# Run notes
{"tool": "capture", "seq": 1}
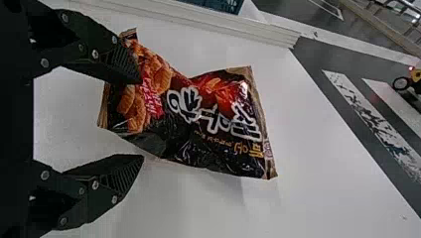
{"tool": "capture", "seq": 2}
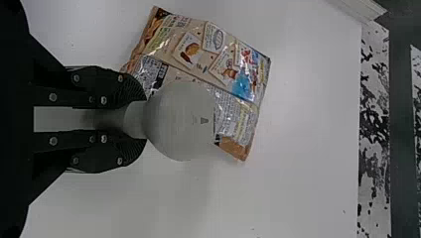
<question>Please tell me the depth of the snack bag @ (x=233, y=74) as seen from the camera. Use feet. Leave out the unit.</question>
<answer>0.9</answer>
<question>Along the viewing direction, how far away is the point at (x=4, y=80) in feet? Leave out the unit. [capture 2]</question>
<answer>0.4</answer>
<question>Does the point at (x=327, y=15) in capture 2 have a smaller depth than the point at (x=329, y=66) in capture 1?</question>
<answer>yes</answer>
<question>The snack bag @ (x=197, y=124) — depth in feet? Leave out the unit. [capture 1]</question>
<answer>0.8</answer>
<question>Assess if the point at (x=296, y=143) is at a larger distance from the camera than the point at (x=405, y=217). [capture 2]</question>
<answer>no</answer>
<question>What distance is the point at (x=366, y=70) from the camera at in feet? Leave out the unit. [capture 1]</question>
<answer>10.1</answer>
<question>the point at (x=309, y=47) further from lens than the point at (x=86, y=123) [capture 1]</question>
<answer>yes</answer>
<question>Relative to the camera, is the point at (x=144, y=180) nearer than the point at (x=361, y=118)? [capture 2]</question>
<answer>yes</answer>
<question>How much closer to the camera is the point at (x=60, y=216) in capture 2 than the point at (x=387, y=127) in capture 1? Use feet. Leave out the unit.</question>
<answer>6.2</answer>
